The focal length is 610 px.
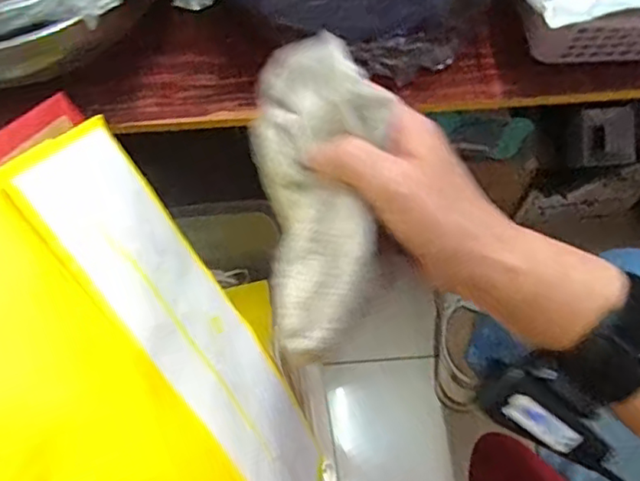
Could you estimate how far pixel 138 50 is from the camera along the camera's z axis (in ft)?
1.736

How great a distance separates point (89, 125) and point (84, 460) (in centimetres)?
20.0

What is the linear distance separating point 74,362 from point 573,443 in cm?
25.4

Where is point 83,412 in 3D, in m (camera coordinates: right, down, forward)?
(-0.117, 0.085, 0.303)

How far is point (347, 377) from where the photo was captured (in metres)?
0.862

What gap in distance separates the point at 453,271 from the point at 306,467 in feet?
0.769

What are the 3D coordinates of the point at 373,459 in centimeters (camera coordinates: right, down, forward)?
(7.4, 30.0, 84.2)

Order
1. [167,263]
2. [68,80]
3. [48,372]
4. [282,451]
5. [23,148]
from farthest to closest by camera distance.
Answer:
[68,80]
[282,451]
[167,263]
[23,148]
[48,372]

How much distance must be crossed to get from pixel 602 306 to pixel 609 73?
359 millimetres

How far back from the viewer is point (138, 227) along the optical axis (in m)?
0.393

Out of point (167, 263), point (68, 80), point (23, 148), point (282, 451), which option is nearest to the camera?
point (23, 148)

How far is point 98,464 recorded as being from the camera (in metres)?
0.301

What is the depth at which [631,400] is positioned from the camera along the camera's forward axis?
0.300m

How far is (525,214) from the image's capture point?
936 mm

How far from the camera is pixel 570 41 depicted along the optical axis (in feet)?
1.615

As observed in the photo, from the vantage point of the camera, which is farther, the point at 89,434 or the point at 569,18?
the point at 569,18

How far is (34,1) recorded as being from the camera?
0.414 m

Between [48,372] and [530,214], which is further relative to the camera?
[530,214]

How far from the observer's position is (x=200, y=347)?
398mm

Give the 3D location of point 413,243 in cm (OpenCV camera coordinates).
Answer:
(4.7, 0.1, 30.7)

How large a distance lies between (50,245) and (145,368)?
85 mm

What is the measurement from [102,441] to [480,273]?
0.205 meters
